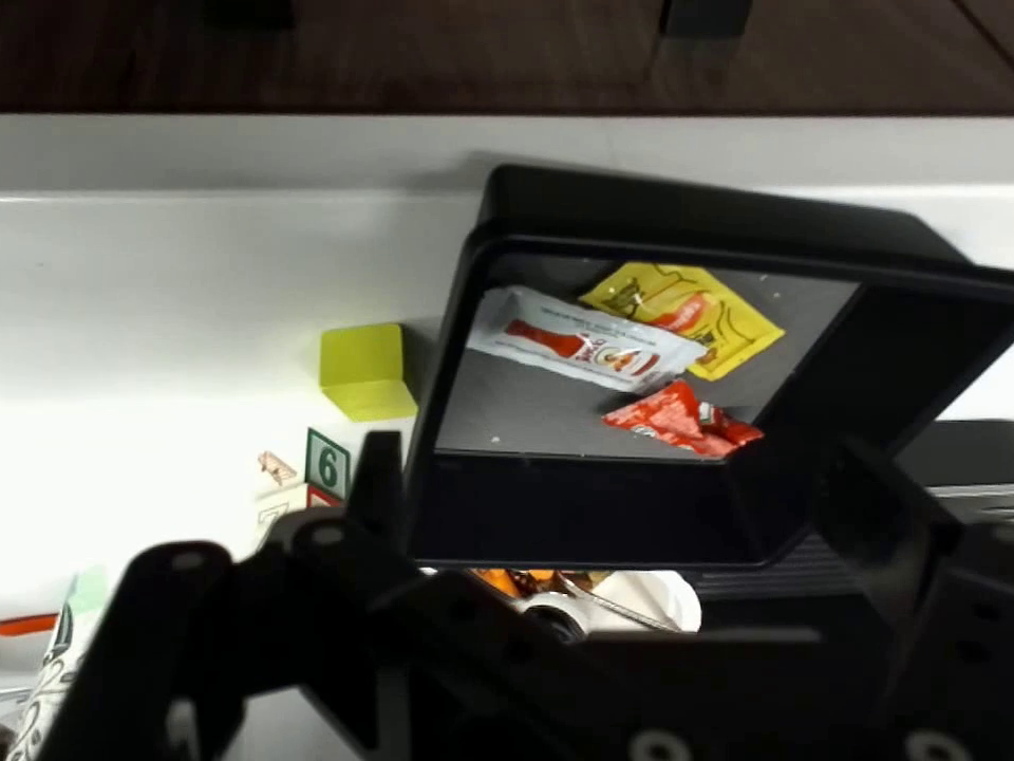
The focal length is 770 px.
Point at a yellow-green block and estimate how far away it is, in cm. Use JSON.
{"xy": [363, 365], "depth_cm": 28.1}
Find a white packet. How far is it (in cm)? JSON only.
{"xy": [568, 339], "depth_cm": 25.5}
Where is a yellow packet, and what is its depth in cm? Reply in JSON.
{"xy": [732, 327], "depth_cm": 26.4}
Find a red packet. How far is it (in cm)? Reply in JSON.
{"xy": [674, 415], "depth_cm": 29.6}
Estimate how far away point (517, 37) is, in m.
0.319
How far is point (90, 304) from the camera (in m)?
0.265
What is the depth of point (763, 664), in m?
0.092
